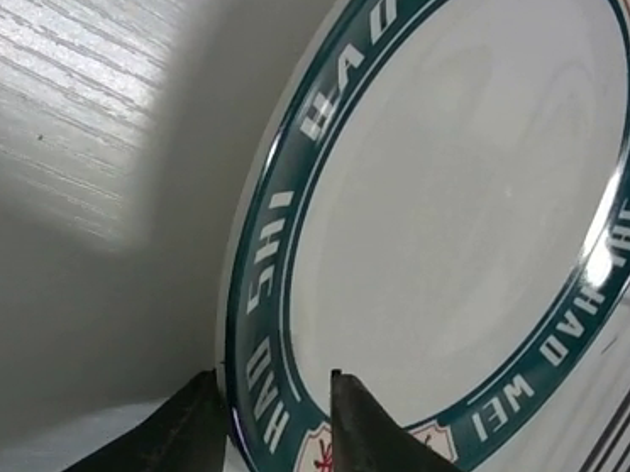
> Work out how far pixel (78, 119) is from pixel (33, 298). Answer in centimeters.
Approx. 3.1cm.
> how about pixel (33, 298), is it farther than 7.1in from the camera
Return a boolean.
False
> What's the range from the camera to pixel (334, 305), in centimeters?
Approx. 16.8cm.
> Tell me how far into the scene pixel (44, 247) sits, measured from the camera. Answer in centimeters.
Approx. 10.8cm.
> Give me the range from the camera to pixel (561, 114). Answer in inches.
Approx. 7.9in.
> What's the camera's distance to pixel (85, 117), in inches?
Approx. 4.1in.
